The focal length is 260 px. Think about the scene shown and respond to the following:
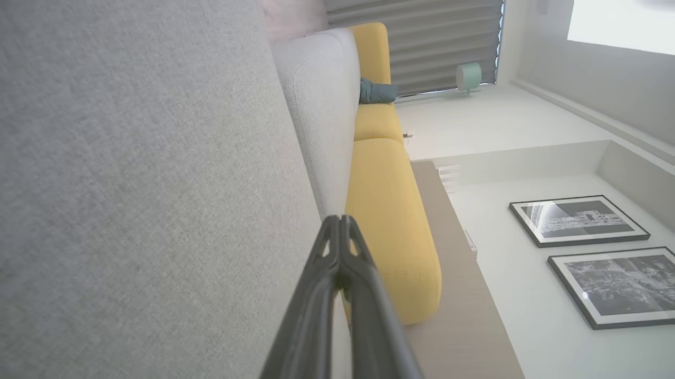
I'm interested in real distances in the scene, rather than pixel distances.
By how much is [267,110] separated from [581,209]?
6.884 feet

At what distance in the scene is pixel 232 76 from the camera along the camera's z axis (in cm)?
23.9

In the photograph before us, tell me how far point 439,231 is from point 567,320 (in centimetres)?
66.7

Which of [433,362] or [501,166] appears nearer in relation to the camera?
[433,362]

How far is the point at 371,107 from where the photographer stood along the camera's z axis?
2231 mm

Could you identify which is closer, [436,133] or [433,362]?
[433,362]

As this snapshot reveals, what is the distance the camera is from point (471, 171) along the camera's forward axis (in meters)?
2.024

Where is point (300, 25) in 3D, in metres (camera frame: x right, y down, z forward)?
(-0.272, -1.296, 1.863)

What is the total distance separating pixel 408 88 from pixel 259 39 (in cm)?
366.8

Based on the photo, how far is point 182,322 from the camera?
0.529ft

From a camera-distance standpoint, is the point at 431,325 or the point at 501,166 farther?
the point at 501,166

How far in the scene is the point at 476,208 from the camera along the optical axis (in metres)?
1.833

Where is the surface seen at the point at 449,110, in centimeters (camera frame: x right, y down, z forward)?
(124.5, -100.6, 284.2)

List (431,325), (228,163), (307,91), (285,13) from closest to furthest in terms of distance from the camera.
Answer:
(228,163) → (307,91) → (431,325) → (285,13)

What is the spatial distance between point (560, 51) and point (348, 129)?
284.6cm

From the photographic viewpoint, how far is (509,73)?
10.906 ft

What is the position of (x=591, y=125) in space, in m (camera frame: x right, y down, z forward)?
(2.073, -0.621, 2.004)

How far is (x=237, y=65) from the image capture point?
0.249 meters

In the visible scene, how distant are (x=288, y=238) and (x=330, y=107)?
0.575 metres

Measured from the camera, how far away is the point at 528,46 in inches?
119.79

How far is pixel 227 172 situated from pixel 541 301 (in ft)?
5.039

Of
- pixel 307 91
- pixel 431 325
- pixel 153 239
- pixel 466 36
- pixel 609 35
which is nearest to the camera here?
pixel 153 239

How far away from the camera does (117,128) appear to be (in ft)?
0.426
